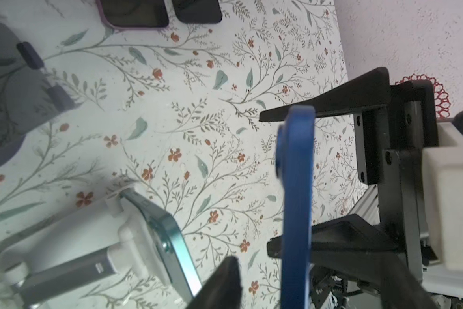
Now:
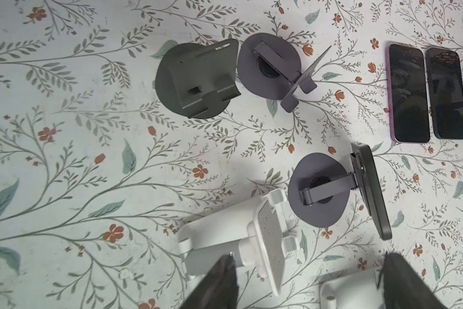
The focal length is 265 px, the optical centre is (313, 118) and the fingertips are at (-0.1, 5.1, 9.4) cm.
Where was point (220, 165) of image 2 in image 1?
out of view
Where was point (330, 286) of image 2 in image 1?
[16, 251]
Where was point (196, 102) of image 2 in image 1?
out of view
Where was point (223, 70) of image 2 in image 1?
out of view
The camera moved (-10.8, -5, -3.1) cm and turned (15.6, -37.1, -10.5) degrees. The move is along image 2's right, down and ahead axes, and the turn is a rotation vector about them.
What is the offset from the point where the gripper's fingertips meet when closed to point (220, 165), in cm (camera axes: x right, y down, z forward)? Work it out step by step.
Match in image 1: out of view, so can't triangulate
Depth ≈ 29.9 cm
Right of the camera ≈ -10.5 cm
Down from the camera ≈ 5.0 cm
From the fingertips = (right, down, depth) - fingertips = (-10.5, 5.0, 29.9) - (-0.1, 5.1, 9.4) = (-10.4, -0.1, 20.5) cm
Would closing now pinch that exact spot? no
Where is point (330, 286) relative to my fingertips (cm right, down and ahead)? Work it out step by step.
Match in image 1: (16, 251)
Lens distortion: small
With the camera's turn undone = (16, 251) rotated by (-15.6, 37.1, 10.5) degrees = (228, 252)
Shift in x = 228 - 330 = -102 px
Pixels from centre = 228 - 313 = -85 px
Depth = (focal length * move right - pixels from centre * move ahead) / shift = (265 * (-10.8) - (-85) * (-3.1)) / (-102) = (-2862 - 263.5) / (-102) = -3125.5 / (-102) = 30.6 cm
Right of the camera ≈ 2.0 cm
Down from the camera ≈ 18.2 cm
From the fingertips = (right, down, depth) - fingertips = (2.0, 18.2, 30.6) - (-0.1, 5.1, 9.4) = (2.1, 13.1, 21.2) cm
Would closing now pinch that exact spot? no
